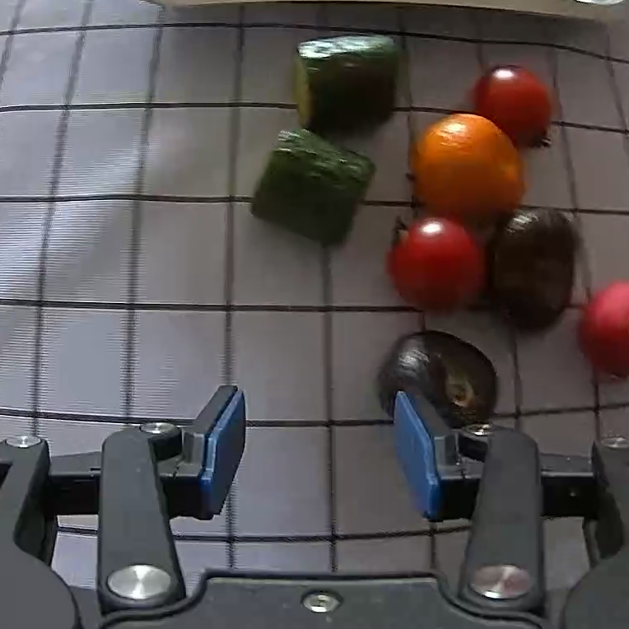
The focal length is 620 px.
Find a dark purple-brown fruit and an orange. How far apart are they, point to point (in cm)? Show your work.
Dark purple-brown fruit: pixel (533, 264), depth: about 20.8 cm
Orange: pixel (466, 165), depth: about 20.9 cm
Difference in the image plane: about 4.2 cm
Depth difference = 20.9 - 20.8 = 0.1 cm
Distance = sqrt(difference in the image plane^2 + depth difference^2) = sqrt(4.2^2 + 0.1^2) = 4.2 cm
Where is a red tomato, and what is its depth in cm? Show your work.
Pixel: (513, 104)
Edge pixels: (482, 75), (549, 130)
Apparent size = sqrt((549 - 482)^2 + (130 - 75)^2) = 87 px
Actual size: about 3.4 cm
Distance from the camera = focal length * actual size / apparent size = 620 * 3.4 / 87 = 24.2 cm
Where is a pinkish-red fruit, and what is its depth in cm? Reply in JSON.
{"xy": [622, 328], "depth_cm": 20.0}
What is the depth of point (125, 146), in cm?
23.2
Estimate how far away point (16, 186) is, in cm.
22.2
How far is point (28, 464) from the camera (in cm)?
8.5
